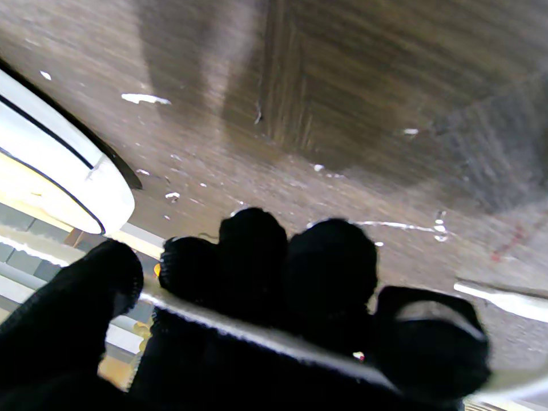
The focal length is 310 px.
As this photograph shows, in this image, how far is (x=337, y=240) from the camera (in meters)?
0.068

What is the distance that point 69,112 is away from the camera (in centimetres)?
14.9

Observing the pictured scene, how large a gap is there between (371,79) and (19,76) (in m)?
0.150

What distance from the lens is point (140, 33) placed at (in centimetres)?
8.2

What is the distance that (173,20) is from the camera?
75 millimetres

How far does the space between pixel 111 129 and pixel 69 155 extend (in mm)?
27

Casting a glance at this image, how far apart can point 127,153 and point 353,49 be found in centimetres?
15.1

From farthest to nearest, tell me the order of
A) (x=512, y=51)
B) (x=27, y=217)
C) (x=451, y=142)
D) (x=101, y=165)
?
(x=27, y=217) → (x=101, y=165) → (x=451, y=142) → (x=512, y=51)

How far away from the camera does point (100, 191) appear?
18.1 cm

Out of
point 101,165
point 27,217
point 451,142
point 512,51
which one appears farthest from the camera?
point 27,217

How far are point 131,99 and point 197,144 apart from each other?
0.101 feet

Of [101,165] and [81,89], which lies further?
[101,165]

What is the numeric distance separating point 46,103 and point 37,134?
19mm

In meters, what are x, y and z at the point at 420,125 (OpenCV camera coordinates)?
(0.035, -0.019, 0.081)

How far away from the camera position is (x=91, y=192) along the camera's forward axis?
175mm

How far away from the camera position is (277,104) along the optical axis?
0.092m

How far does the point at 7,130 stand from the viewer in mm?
125

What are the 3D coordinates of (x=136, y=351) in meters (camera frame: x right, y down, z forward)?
(-0.202, 0.214, 0.429)

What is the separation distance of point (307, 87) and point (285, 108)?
0.012 metres

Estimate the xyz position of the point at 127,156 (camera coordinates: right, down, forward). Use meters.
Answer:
(-0.089, -0.029, 0.182)

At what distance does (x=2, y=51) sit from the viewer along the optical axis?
11.6cm

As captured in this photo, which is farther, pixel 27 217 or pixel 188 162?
pixel 27 217
